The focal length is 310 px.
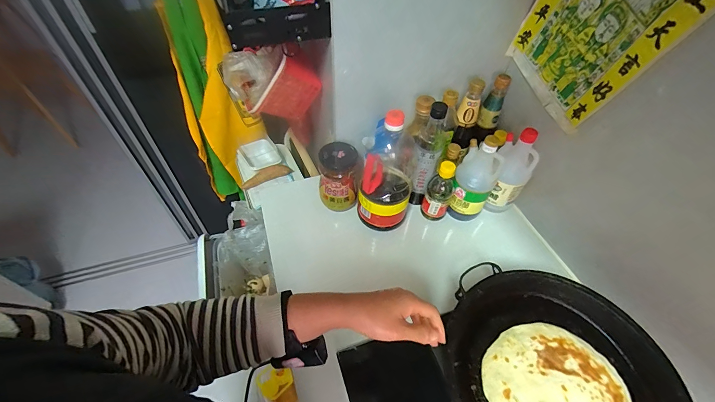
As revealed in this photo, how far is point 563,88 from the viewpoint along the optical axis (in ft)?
1.927

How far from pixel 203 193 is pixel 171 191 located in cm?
13.4

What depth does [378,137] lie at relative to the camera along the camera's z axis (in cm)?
64.8

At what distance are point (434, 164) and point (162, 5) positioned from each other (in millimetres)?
769

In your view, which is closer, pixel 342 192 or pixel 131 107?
pixel 342 192

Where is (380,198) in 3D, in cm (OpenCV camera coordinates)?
(4.7, -0.5, 64.2)

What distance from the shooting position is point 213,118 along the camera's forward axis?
39.84 inches

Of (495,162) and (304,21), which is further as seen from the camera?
(495,162)

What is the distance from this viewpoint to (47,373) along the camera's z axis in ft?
0.549

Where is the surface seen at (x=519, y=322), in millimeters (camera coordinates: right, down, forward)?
(261, 195, 507)

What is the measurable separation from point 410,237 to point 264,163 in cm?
49.2

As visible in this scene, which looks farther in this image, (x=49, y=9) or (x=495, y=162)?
(x=49, y=9)

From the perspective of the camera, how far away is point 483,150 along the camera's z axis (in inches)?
24.69

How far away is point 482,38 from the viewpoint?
0.629 m

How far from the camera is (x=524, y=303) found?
528 mm

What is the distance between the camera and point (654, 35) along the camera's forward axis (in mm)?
434

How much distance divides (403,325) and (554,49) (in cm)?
57.6

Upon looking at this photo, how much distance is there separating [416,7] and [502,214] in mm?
494

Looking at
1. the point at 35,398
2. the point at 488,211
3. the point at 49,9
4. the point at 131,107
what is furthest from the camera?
the point at 131,107

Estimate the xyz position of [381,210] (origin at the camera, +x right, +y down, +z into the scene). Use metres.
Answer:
(0.051, 0.019, 0.665)

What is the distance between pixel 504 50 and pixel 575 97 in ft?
0.611

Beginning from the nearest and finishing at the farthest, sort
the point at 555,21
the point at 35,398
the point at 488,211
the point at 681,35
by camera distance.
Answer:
the point at 35,398 < the point at 681,35 < the point at 555,21 < the point at 488,211

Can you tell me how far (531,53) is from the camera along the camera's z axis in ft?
2.089
